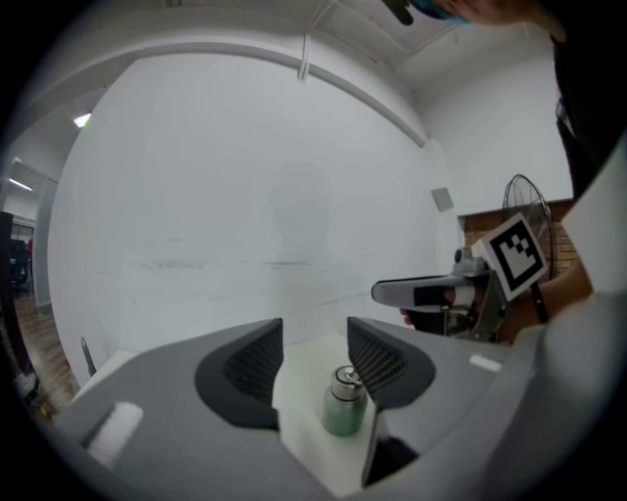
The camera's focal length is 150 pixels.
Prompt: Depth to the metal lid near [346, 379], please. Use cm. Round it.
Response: 17

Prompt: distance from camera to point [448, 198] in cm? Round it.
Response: 96

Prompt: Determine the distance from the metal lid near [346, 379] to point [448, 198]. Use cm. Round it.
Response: 147

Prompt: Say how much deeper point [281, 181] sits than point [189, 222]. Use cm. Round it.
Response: 13

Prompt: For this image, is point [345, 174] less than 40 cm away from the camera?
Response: no

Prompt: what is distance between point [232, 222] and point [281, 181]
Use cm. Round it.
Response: 21

